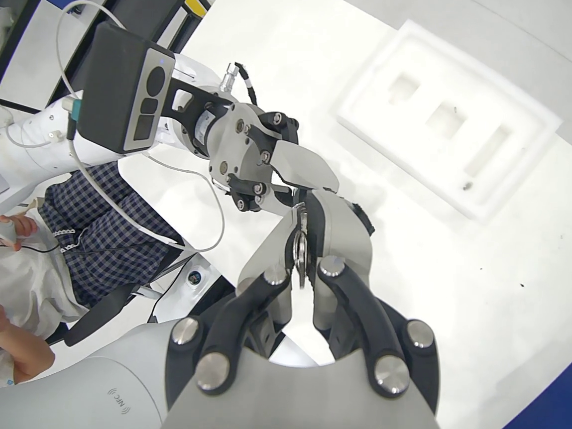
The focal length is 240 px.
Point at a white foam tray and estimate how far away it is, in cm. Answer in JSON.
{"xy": [456, 125], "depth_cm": 39.6}
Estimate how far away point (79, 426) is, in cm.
23.8
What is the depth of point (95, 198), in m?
0.657
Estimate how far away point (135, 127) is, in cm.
14.5
